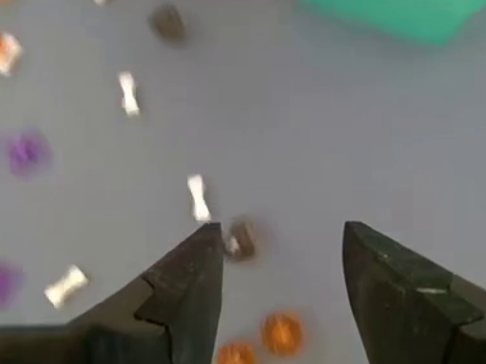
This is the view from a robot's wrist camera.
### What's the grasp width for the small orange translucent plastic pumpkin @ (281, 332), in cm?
2.2

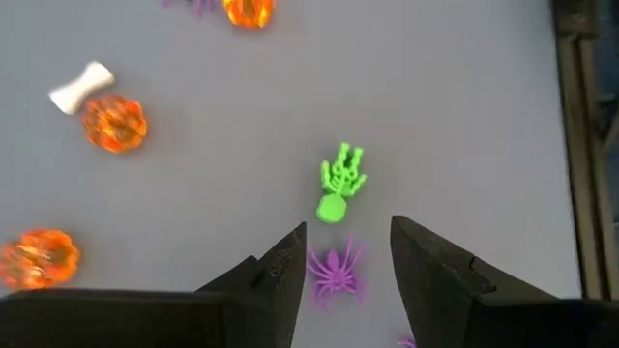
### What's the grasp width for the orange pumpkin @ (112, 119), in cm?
2.3

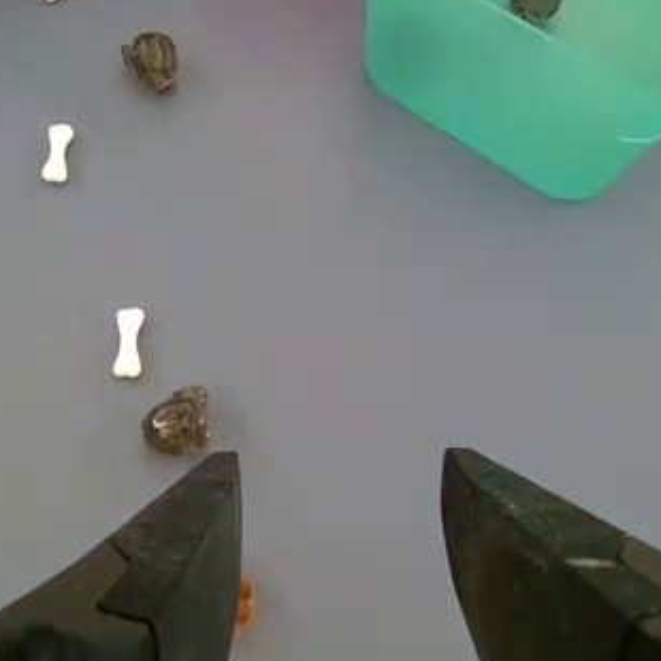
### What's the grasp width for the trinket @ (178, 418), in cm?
2.0

